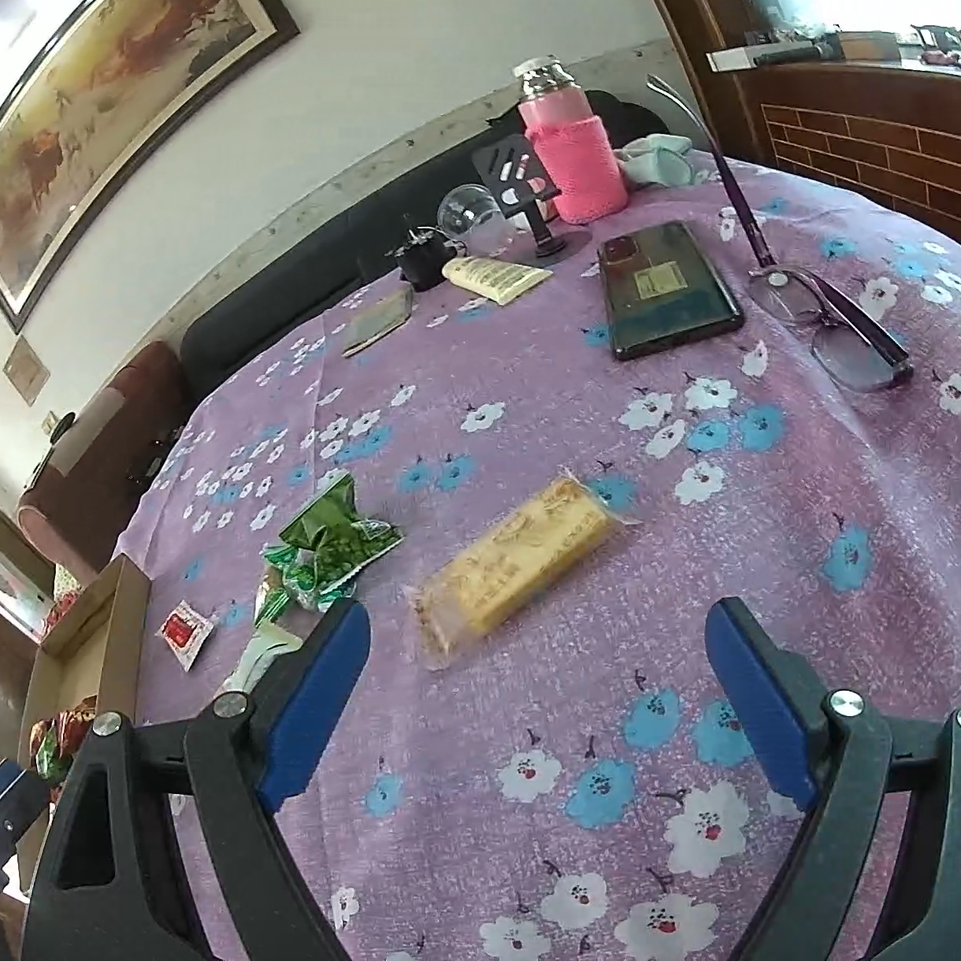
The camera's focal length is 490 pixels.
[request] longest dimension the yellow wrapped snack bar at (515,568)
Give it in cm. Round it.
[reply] 9 centimeters
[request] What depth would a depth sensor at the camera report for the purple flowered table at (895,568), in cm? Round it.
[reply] 11 centimeters
